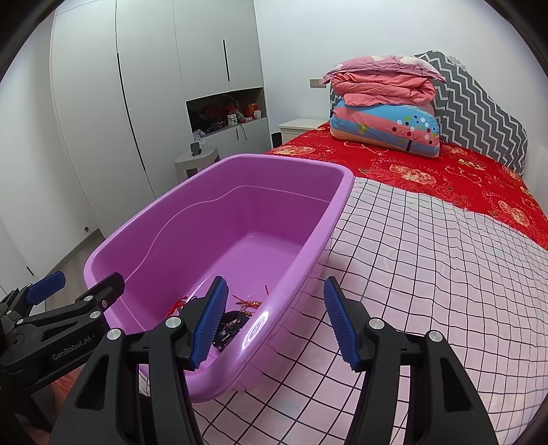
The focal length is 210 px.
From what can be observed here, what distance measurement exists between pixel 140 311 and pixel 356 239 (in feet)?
1.471

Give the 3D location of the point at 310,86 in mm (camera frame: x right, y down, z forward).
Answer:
(350, -1482, 1726)

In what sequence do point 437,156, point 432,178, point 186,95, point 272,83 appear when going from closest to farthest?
point 432,178 < point 437,156 < point 186,95 < point 272,83

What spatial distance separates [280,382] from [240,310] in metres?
0.141

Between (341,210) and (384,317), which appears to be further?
(384,317)

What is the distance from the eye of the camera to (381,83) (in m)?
0.773

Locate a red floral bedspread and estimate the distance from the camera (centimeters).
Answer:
[445,178], 69.5 centimeters

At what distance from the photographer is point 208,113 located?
1.939 m

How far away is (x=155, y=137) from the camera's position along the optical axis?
129.5 cm

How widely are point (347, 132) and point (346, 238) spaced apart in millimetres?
826

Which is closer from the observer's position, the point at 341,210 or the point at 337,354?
the point at 341,210

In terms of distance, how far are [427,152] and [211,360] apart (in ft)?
3.994

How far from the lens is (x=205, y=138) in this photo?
169.0 cm

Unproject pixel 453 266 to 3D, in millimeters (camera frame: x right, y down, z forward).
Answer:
(407, 76, 350)

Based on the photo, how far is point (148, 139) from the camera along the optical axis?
126.0cm

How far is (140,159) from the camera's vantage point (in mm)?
1274

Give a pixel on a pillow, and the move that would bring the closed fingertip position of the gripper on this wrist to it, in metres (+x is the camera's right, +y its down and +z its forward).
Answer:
[387, 113], offset (0.565, -0.643, 0.697)

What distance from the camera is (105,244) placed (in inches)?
8.54

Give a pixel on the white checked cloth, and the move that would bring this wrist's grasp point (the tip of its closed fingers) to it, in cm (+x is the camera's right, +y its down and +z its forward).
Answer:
(428,274), offset (31.7, 4.8, 21.8)

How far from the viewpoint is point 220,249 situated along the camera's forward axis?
42.9 centimetres
